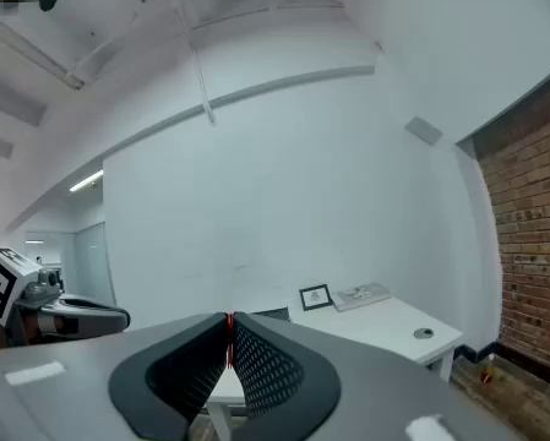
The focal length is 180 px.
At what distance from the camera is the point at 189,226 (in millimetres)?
1025

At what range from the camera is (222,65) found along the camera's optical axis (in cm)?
111.4

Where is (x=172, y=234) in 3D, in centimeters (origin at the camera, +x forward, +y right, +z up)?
(102.0, -62.9, -8.6)

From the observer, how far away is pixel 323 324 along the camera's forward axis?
73.9 centimetres

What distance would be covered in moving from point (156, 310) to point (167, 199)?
2.448ft

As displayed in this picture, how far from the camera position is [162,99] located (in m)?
1.093

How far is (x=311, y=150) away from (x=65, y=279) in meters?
4.015

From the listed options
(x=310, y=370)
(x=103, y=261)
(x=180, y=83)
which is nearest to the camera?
(x=310, y=370)

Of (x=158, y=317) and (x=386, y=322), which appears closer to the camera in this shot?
(x=386, y=322)

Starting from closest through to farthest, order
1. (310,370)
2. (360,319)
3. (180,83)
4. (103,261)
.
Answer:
(310,370), (360,319), (180,83), (103,261)

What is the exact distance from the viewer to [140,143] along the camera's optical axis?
1.103m

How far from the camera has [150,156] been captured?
1087mm

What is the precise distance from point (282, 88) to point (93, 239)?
3.048 meters

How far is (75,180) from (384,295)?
256.4 centimetres

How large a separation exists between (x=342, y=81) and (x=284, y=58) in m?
0.430

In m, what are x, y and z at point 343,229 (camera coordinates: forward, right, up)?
(1.015, 0.375, -0.048)

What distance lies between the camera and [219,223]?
3.362 feet

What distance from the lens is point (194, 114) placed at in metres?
1.115

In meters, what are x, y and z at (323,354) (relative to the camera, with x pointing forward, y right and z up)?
(0.058, 0.019, -0.047)

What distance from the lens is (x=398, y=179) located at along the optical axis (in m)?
1.044

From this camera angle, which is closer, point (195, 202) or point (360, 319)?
point (360, 319)

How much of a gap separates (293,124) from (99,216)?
108.83 inches
